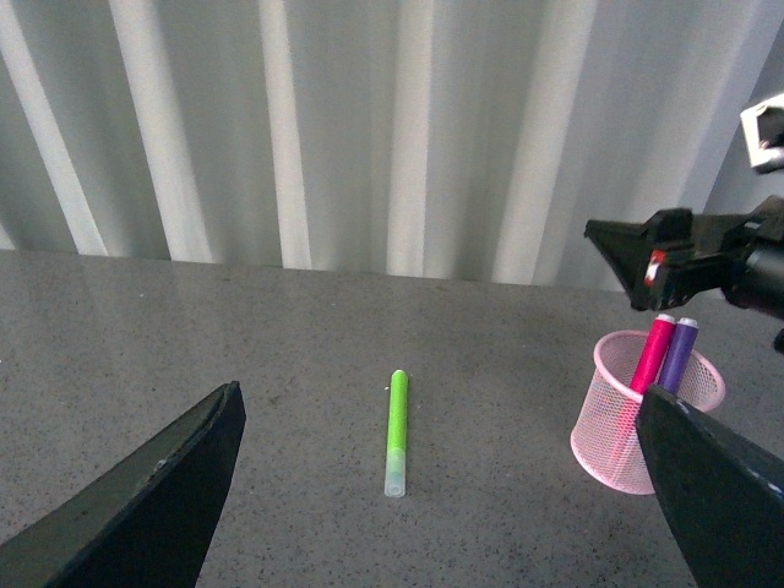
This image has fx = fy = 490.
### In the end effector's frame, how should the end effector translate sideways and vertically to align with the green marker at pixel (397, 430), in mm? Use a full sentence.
The alignment correction needed for the green marker at pixel (397, 430) in the end effector's frame is 3 mm to the left and 236 mm down.

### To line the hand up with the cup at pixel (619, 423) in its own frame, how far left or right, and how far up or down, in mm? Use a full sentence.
To line the gripper up with the cup at pixel (619, 423) in its own frame, it should move 160 mm to the right and 189 mm down.

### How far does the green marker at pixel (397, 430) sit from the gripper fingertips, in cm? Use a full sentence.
The gap between the jaw tips and the green marker at pixel (397, 430) is about 32.9 cm.

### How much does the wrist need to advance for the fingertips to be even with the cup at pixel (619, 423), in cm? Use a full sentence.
The axial distance from the jaws to the cup at pixel (619, 423) is 18.9 cm.

